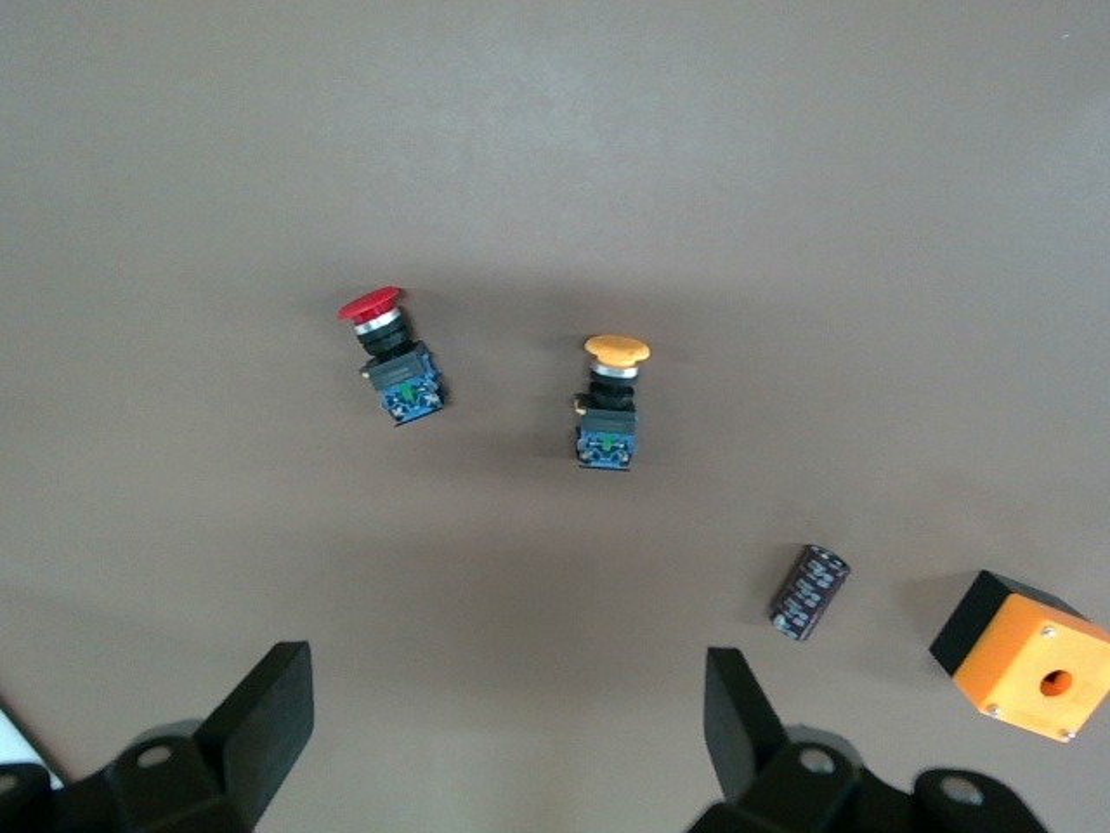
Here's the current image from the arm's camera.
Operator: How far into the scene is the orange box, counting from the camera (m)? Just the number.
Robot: 0.430
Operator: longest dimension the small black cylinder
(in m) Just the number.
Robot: 0.066
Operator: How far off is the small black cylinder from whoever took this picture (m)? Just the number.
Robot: 0.458
